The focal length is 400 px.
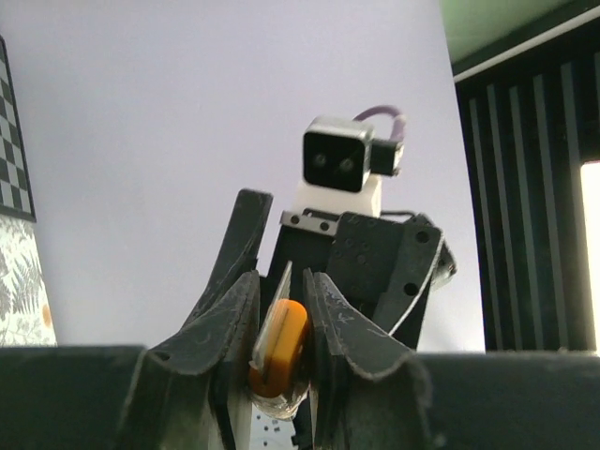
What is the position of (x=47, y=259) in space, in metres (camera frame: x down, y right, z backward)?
(0.063, -0.467, -0.730)

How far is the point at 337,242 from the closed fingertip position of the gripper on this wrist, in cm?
10.2

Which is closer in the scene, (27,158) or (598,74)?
(27,158)

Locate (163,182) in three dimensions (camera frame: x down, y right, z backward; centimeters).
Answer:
(-8.4, -27.0, -79.0)

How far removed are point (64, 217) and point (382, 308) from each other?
72.0 cm

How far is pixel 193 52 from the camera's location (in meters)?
0.80

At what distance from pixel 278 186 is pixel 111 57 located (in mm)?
406

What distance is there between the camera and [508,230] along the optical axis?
7.807ft

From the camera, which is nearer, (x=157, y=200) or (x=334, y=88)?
(x=157, y=200)

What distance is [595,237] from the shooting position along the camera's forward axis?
6.165 feet

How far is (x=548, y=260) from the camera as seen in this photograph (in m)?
2.21

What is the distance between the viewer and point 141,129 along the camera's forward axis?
2.545ft

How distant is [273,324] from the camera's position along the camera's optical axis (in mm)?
103

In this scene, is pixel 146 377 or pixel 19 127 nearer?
pixel 146 377

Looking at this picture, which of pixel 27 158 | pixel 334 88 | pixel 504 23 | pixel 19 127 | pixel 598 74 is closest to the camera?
pixel 19 127

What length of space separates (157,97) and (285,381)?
0.79 metres

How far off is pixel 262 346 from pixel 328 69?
2.867ft

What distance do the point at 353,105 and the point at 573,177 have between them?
1.56 m

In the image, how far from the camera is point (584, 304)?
2.03 m

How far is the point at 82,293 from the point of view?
74.9 cm

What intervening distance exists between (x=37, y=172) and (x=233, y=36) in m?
0.46

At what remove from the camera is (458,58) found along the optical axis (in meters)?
2.31

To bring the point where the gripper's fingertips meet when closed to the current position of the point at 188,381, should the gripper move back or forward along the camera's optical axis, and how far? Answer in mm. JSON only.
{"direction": "back", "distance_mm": 98}

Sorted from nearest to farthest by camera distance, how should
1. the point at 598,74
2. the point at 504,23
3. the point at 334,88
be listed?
1. the point at 334,88
2. the point at 598,74
3. the point at 504,23

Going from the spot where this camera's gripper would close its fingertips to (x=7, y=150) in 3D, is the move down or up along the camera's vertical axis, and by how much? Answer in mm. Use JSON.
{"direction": "up", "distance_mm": 134}

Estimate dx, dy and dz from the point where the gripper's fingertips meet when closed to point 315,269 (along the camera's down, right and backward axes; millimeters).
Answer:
(9, 15, -113)

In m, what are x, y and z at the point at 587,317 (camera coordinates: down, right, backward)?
(0.463, 1.441, -2.024)
